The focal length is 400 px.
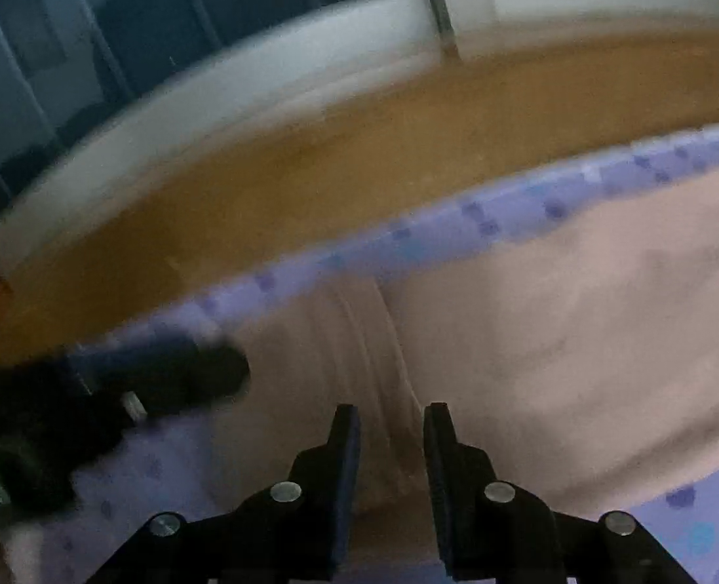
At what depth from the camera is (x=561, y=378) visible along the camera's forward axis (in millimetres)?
124

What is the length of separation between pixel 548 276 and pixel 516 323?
0.085 ft

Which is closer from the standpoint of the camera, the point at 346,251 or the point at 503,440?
the point at 503,440

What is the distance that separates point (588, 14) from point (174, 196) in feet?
1.03

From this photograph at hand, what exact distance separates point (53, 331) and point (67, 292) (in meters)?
0.04

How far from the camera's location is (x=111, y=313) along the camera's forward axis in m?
0.24

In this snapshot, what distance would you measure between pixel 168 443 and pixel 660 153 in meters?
0.32

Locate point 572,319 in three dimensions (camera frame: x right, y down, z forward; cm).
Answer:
(7.8, 1.0, 13.5)

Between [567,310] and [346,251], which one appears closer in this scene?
[567,310]

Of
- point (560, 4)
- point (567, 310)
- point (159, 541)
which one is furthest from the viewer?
point (560, 4)

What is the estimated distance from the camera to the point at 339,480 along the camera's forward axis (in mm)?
79

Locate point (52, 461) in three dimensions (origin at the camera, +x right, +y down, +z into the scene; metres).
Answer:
(-0.091, 0.047, 0.085)

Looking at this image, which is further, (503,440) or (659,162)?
(659,162)

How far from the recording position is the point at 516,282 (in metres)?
0.15

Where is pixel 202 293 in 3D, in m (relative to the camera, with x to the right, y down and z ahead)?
(-0.099, 0.000, 0.243)

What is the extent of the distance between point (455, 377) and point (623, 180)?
162mm

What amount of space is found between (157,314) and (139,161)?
158 millimetres

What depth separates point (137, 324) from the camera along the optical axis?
0.805 feet

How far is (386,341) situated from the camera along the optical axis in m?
0.15

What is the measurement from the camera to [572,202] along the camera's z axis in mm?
197

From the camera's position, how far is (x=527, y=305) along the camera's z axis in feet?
0.47

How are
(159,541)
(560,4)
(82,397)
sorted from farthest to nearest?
(560,4) → (82,397) → (159,541)

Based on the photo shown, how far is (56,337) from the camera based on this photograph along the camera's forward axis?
245 mm
